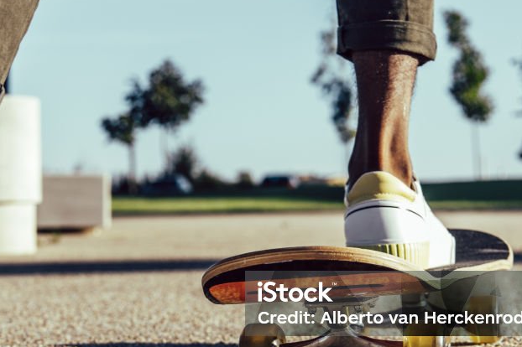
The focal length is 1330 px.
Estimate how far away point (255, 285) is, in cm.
132.2
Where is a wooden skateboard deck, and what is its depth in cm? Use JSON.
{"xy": [349, 268], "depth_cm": 126.9}
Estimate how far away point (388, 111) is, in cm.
145.7
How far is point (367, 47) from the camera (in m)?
1.461
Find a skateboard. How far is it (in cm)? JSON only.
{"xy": [357, 296], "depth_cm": 131.9}
